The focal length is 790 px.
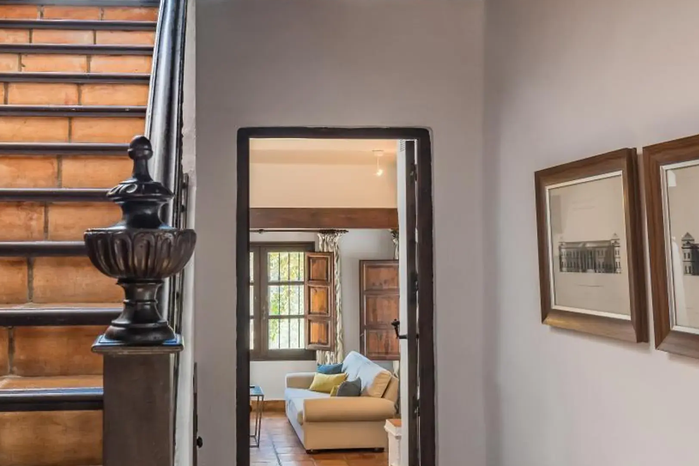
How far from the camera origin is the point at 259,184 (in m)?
7.79

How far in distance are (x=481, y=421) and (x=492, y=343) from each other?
342 millimetres

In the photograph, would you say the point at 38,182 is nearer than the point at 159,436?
No

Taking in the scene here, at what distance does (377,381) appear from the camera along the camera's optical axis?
279 inches

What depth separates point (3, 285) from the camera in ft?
6.90

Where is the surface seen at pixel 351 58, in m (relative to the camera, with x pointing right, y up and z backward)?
(0.01, 0.74, -3.31)

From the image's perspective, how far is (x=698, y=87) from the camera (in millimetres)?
1964

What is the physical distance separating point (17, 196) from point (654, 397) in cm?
187

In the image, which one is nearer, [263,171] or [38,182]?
[38,182]

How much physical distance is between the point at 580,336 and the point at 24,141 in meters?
2.01

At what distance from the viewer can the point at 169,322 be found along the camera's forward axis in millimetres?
1478

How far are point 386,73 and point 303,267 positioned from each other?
24.1ft

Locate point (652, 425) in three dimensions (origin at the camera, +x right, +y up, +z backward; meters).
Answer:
(0.80, -0.51, -2.19)

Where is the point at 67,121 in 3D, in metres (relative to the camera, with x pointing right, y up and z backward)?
(-1.03, 0.41, -2.79)

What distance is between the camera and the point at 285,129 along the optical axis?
3.24 meters

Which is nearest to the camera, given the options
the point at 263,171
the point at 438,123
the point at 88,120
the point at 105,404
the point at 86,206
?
the point at 105,404

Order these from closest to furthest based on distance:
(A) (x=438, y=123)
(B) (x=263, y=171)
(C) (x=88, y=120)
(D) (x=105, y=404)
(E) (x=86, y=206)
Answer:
(D) (x=105, y=404), (E) (x=86, y=206), (C) (x=88, y=120), (A) (x=438, y=123), (B) (x=263, y=171)

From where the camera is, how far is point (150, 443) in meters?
1.02

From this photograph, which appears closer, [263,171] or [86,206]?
[86,206]

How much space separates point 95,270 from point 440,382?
1693 millimetres

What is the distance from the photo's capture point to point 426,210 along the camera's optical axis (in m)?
3.38

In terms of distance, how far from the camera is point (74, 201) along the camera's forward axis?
2.33 meters

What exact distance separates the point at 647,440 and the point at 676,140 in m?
0.82
